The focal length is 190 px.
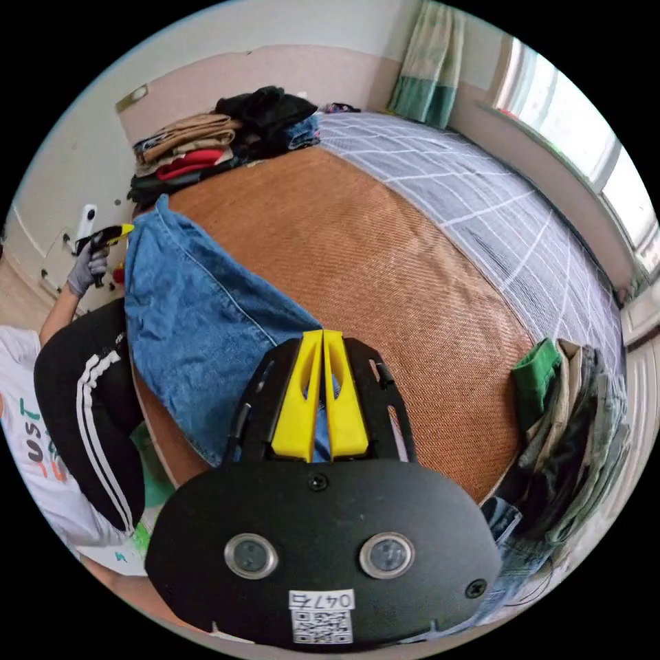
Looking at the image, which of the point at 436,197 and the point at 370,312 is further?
the point at 436,197

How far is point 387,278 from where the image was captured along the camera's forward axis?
343 mm

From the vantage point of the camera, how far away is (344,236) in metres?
0.371

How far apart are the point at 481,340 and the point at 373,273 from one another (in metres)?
0.247

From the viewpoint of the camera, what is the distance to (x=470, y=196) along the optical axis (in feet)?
1.580

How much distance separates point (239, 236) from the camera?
0.363 meters

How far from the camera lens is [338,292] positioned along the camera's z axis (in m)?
0.329

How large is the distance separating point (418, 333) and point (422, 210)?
35.7 cm

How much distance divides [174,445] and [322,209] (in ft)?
1.853

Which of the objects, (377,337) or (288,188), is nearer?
(377,337)

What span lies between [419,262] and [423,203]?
237mm

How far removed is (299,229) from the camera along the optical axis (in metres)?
0.374

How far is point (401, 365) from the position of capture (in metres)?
0.293

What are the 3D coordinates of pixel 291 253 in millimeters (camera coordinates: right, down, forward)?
(-79, -159, 353)

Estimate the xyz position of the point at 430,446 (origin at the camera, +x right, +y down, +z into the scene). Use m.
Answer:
(0.153, 0.172, 0.247)

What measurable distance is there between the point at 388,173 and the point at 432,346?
1.826 feet

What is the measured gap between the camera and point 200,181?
445 millimetres

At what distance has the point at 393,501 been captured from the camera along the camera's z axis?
40 mm

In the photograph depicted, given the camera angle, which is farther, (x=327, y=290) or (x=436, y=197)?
(x=436, y=197)

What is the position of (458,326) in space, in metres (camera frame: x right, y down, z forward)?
(0.238, -0.017, 0.318)

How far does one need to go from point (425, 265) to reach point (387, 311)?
14.8 centimetres
